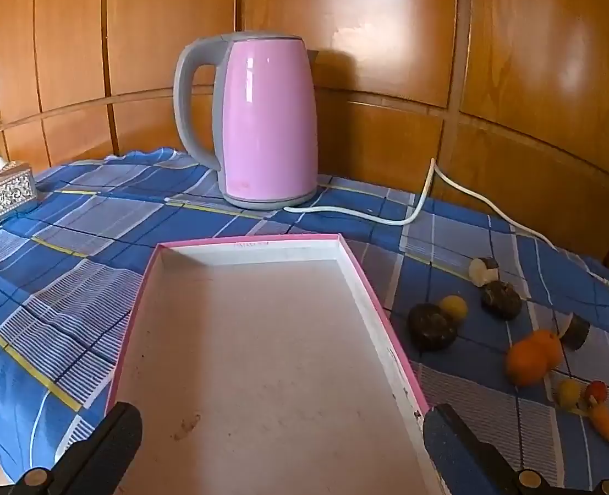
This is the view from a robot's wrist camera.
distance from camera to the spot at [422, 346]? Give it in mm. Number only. 257
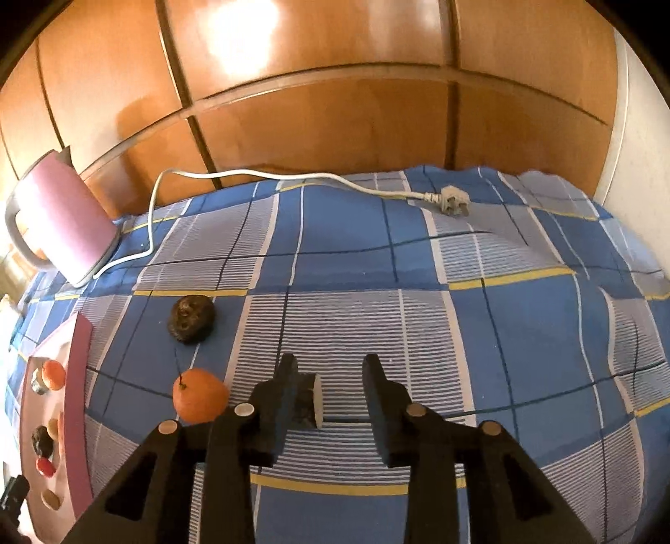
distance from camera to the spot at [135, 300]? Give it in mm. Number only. 244
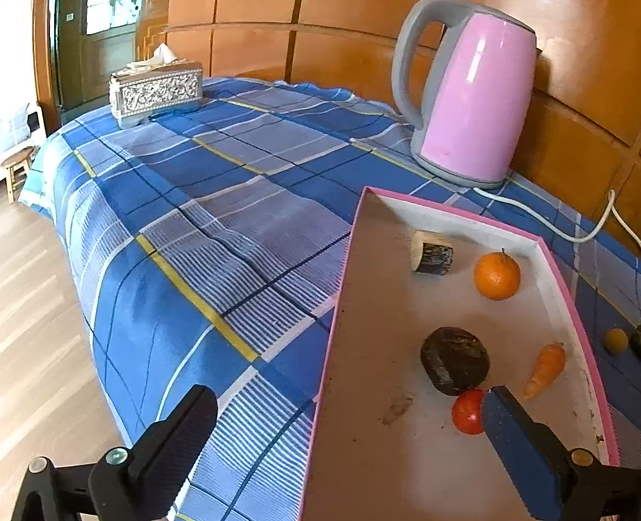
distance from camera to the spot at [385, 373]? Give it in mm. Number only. 178
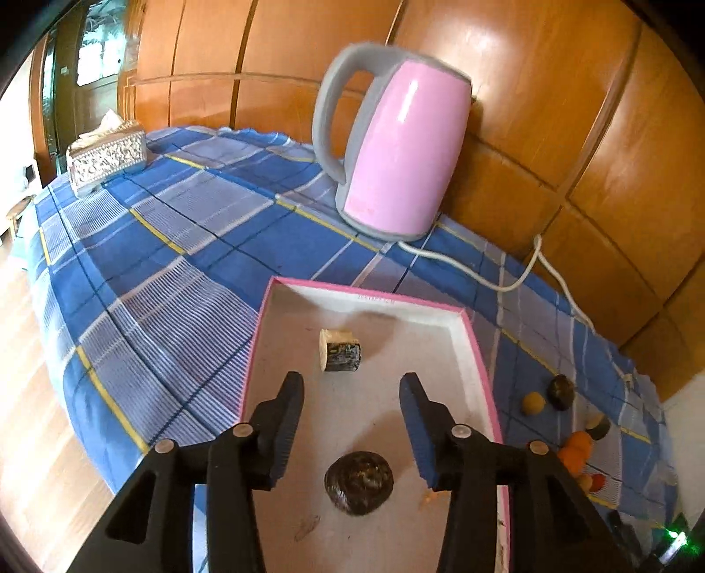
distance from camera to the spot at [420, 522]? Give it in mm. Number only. 144
